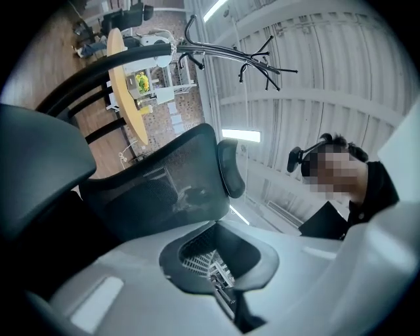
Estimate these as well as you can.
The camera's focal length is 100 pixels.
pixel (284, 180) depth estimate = 181.6 centimeters
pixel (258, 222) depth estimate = 281.1 centimeters
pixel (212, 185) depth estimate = 49.2 centimeters
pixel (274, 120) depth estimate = 162.3 centimeters
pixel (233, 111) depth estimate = 226.5 centimeters
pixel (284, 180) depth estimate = 180.5 centimeters
